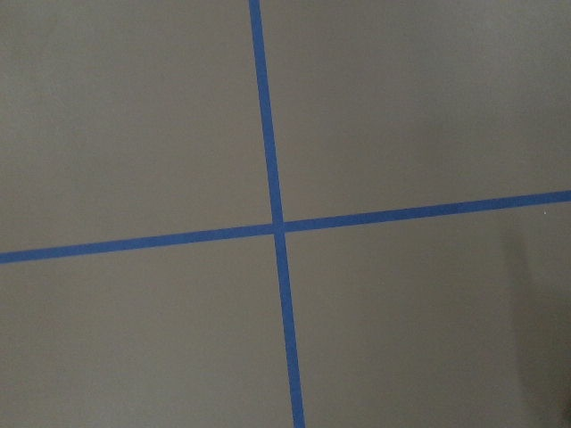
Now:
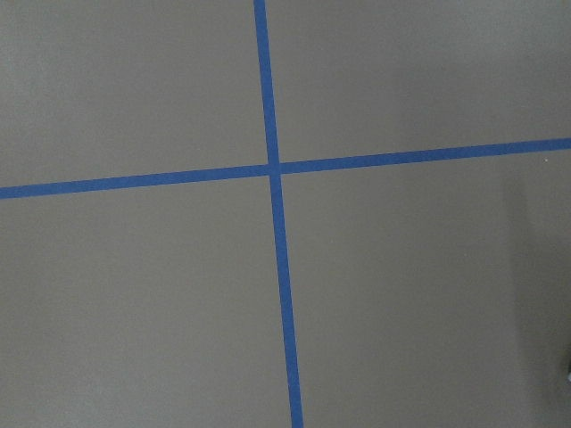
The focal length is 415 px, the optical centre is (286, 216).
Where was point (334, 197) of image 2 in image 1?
[337, 254]
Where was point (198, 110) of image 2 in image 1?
[204, 171]
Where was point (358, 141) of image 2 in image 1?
[360, 198]
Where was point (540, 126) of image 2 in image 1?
[538, 179]
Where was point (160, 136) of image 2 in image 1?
[167, 198]
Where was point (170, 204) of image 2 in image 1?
[178, 264]
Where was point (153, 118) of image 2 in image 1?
[161, 180]
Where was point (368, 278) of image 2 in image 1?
[373, 333]
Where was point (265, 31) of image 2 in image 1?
[267, 94]
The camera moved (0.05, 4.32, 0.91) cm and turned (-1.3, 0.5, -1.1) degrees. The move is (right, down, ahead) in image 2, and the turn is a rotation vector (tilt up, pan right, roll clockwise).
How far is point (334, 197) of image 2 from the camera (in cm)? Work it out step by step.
In image 1: (337, 254)
Lens distortion: small
Without the rotation = (337, 254) rotated by (1.3, -0.5, 1.1) degrees = (333, 245)
Shift in y = 245 - 197 = 48 px
Pixels from centre = 245 - 216 = 29 px
Depth = (focal length * move down - pixels from centre * move ahead) / shift = (415 * 4.32 - 29 * 0.91) / 48 = (1792.8 - 26.39) / 48 = 1766.41 / 48 = 36.8 cm
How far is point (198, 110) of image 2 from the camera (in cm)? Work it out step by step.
In image 1: (204, 171)
Lens distortion: small
Without the rotation = (204, 171) rotated by (1.3, -0.5, 1.1) degrees = (201, 160)
Shift in y = 160 - 110 = 50 px
Pixels from centre = 160 - 216 = -56 px
Depth = (focal length * move down - pixels from centre * move ahead) / shift = (415 * 4.32 - (-56) * 0.91) / 50 = (1792.8 - (-50.96)) / 50 = 1843.76 / 50 = 36.9 cm
